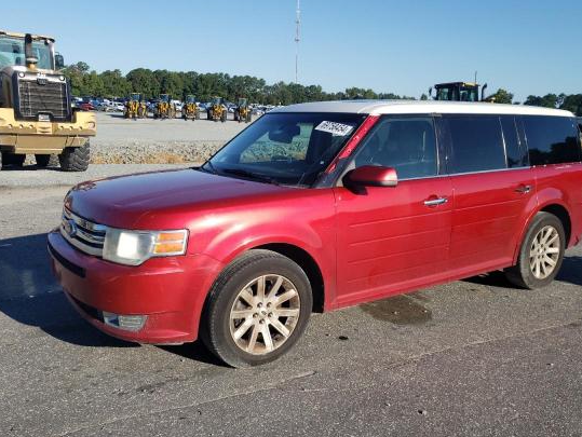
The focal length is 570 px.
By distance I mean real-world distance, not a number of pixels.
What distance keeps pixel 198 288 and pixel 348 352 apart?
124 centimetres

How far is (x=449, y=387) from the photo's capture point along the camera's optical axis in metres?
3.51

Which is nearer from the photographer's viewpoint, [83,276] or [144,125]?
[83,276]

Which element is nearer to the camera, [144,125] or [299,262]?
[299,262]

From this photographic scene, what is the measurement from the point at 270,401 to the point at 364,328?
140 centimetres

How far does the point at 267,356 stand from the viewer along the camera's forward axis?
3746mm

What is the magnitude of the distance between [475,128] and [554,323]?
1.80 m

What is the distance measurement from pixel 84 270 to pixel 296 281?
52.9 inches

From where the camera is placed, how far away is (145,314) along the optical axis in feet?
11.1

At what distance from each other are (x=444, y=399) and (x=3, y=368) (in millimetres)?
2761

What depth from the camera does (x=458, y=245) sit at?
15.5 feet

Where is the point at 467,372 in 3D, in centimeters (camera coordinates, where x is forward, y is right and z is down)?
(373, 118, 103)

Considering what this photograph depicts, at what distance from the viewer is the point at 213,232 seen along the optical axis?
3.47 metres

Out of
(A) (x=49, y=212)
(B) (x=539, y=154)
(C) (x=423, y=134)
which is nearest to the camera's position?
(C) (x=423, y=134)

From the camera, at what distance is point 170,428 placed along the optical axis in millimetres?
2990

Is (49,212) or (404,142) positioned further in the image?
(49,212)

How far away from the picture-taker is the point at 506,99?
36.8 m

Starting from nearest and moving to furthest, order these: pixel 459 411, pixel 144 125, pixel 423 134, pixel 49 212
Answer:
pixel 459 411 < pixel 423 134 < pixel 49 212 < pixel 144 125

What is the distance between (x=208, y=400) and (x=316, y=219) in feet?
4.52

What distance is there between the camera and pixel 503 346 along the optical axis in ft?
13.7

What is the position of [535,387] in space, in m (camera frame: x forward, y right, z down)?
(3.55, 1.56, 1.08)

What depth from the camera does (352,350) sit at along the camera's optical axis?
406 cm

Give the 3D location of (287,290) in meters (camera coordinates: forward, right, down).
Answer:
(3.81, -0.02, 0.49)
